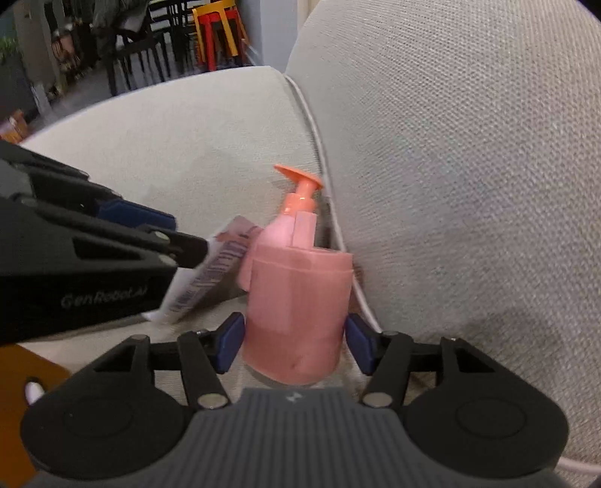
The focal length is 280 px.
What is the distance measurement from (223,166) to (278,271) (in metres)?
0.104

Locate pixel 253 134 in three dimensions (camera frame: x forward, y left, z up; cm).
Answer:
(19.3, 3.3, 8.7)

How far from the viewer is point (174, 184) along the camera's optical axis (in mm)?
179

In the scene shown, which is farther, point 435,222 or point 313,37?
point 313,37

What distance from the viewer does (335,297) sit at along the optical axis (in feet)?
0.423

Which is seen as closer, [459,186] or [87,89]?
[459,186]

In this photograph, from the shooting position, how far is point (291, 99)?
20.9cm

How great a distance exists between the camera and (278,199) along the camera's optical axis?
0.188 m

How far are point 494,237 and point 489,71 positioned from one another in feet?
0.203

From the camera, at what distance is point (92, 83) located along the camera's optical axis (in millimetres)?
2016

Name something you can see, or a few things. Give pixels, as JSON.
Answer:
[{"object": "tube", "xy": [210, 274]}]

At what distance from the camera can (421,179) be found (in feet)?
0.365

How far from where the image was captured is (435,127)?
99 mm

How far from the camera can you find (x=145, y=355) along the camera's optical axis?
0.070 metres

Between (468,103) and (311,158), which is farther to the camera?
(311,158)

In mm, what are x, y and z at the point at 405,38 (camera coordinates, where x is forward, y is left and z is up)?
(101, -53, 105)

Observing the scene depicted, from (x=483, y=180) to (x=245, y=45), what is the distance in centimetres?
193.7

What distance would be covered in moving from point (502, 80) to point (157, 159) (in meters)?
0.213
